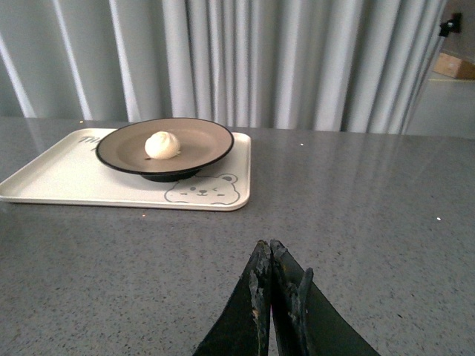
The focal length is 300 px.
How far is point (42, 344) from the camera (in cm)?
25.1
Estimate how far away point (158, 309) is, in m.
0.278
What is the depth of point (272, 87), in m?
0.671
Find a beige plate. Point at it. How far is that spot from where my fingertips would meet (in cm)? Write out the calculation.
Where the fingertips would meet: pixel (260, 247), depth ≈ 10.0 cm
Beige plate: pixel (206, 141), depth ≈ 54.5 cm
Ahead = object depth - fingertip depth = 54.5 - 10.0 = 44.5 cm
Right of the fingertips ≈ -6.5 cm
Down from the fingertips ≈ -9.7 cm
Straight-line distance = √(ahead² + right² + down²) = √(44.5² + (-6.5)² + (-9.7)²) = 46.0 cm
